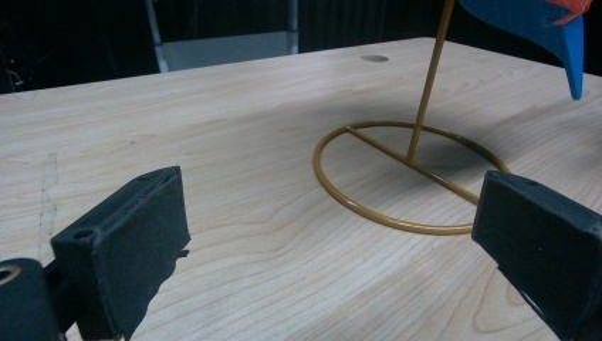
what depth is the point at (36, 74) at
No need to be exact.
about 149 cm
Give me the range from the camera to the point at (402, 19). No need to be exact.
about 146 cm
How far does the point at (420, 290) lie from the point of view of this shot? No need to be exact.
about 16 cm
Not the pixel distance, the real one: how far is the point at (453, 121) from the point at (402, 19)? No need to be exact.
about 135 cm
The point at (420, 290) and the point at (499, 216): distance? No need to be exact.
about 10 cm
